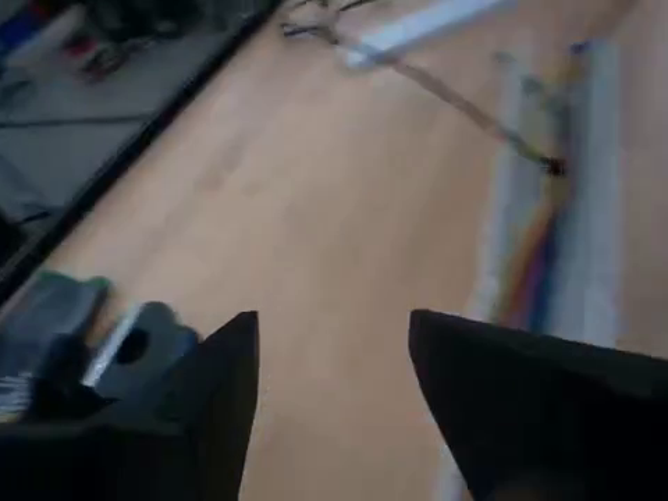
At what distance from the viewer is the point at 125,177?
0.501 meters

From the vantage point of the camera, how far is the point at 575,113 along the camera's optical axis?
1.058ft

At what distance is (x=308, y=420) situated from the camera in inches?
9.39

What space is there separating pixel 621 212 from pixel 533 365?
23.4 cm

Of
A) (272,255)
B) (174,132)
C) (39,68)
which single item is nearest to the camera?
(272,255)

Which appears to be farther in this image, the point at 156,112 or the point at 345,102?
the point at 156,112

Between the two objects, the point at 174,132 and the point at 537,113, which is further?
the point at 174,132

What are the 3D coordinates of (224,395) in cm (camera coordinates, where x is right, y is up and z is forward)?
(-1.8, -2.4, 7.2)

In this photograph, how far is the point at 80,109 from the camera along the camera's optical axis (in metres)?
3.272

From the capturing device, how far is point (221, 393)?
0.230 feet

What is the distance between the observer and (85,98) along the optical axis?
340.9 centimetres

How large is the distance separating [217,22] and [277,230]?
3.467m

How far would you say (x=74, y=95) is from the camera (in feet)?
11.713

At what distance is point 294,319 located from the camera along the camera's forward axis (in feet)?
0.941

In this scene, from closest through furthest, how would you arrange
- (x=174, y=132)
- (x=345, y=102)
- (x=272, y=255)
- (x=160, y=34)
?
(x=272, y=255)
(x=345, y=102)
(x=174, y=132)
(x=160, y=34)

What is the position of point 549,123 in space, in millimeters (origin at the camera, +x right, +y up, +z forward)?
(148, 88, 324)

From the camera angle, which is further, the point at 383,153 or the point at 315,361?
the point at 383,153

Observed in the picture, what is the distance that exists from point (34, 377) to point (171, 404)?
315 millimetres

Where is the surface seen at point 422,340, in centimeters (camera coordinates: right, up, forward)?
(2.0, -2.0, 10.3)

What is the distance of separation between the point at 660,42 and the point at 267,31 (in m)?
0.470

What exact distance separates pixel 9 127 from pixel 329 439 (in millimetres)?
4593

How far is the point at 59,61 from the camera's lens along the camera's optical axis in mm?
4293

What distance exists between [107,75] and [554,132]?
4085mm
